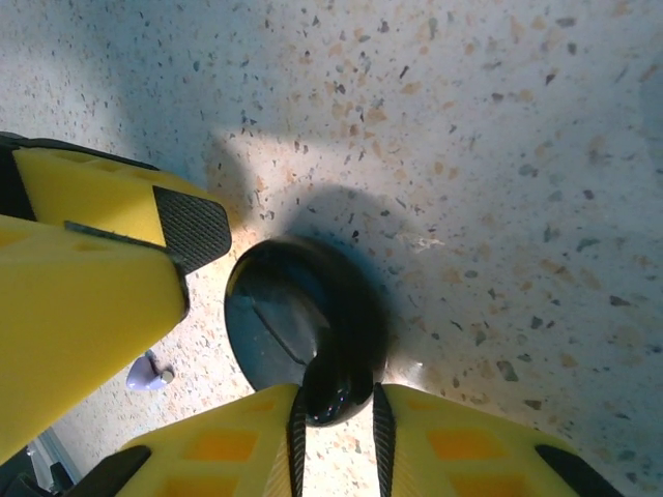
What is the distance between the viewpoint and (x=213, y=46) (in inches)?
4.64

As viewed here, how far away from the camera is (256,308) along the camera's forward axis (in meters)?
0.103

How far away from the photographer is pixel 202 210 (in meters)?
0.117

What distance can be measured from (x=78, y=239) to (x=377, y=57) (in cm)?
6.8

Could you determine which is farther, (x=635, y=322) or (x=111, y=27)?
(x=111, y=27)

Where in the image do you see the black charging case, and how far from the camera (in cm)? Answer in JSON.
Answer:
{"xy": [278, 321], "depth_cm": 9.8}

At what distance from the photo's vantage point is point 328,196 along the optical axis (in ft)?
0.337

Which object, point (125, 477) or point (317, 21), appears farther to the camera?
point (317, 21)

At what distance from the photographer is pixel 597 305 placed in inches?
2.69

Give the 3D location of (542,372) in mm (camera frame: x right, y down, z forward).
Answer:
(40, 23, 77)

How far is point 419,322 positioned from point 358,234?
25 millimetres

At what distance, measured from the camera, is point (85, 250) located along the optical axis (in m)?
0.070

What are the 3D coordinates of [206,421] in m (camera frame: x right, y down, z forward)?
(-0.022, 0.030, 0.070)

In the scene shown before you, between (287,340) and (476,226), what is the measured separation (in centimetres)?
5.0

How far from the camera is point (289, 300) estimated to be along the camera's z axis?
94 millimetres

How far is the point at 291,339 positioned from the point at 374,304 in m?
0.021

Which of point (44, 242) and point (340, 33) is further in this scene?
point (340, 33)

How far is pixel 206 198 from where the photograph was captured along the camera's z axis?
118 millimetres
